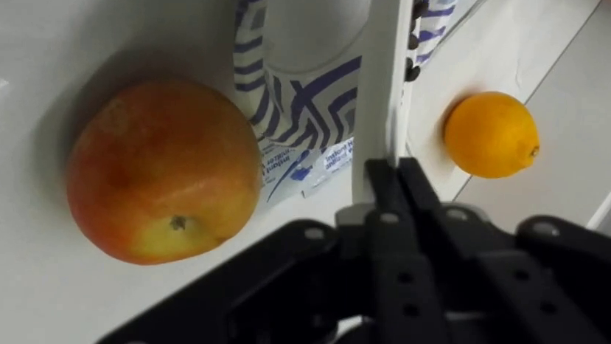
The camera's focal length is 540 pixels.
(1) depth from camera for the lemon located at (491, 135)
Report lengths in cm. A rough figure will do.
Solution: Approximately 39 cm.
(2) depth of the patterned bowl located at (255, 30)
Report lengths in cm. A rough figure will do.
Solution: 23 cm.
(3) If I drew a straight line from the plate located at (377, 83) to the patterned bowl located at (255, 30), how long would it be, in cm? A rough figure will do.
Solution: That's roughly 8 cm.
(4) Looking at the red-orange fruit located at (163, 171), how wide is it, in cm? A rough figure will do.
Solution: Approximately 8 cm.
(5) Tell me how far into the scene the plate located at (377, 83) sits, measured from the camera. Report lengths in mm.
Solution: Maybe 166 mm.
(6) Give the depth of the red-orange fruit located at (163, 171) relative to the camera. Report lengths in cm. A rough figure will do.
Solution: It's roughly 20 cm from the lens.
